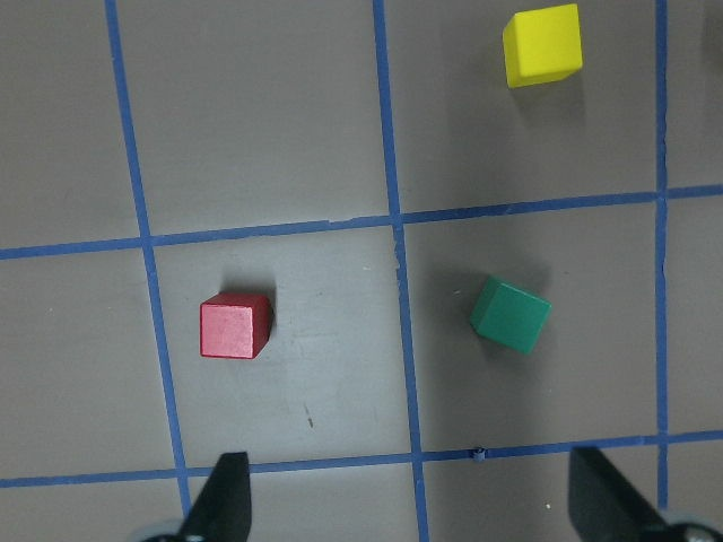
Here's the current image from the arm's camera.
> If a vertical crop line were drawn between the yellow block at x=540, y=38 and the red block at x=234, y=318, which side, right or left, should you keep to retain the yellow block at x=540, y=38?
right
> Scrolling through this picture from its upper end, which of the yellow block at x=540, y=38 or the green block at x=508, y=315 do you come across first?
the yellow block
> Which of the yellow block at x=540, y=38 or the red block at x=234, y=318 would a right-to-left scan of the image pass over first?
the yellow block
